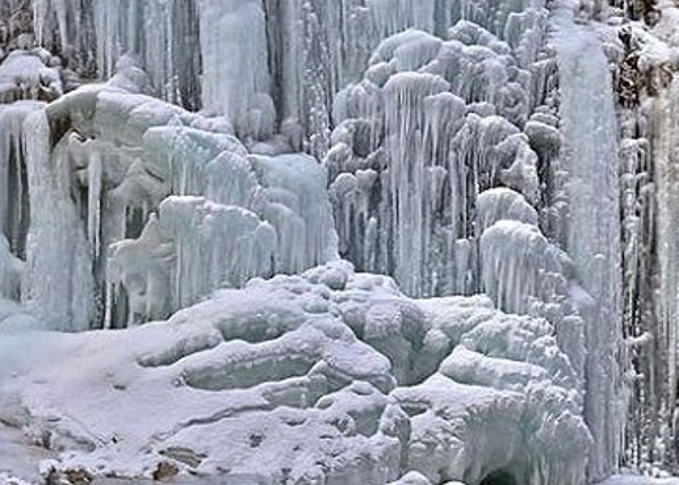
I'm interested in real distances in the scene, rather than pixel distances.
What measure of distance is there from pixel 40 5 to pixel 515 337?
6822 millimetres

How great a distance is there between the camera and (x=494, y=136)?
14208mm

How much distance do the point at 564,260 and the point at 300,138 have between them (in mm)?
3101

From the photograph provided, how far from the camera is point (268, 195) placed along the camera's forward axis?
13221 mm

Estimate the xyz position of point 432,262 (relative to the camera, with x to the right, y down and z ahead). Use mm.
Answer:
(971, 205, 14008)

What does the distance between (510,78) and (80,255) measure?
4941 mm

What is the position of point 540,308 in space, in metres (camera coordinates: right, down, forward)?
(2.03, 0.66, 13.56)

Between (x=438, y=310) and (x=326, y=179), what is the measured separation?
192 cm

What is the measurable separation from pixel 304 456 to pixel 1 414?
275 centimetres

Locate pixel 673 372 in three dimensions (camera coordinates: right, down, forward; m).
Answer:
(3.62, 1.41, 14.43)

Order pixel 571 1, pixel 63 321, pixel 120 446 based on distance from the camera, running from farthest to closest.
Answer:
pixel 571 1, pixel 63 321, pixel 120 446

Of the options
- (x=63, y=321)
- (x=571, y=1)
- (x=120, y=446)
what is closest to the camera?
(x=120, y=446)

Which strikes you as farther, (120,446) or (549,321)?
(549,321)

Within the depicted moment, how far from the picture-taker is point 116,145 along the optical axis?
13.7 meters

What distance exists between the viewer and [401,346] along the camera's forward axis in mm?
12611

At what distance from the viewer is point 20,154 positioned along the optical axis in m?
14.3

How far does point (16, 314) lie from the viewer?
1339 cm

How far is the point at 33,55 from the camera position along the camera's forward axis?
15274 mm

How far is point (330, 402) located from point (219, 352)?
1.08 meters

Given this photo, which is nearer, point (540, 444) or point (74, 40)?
point (540, 444)

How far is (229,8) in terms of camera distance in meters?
14.7

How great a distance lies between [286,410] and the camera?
11.6 metres
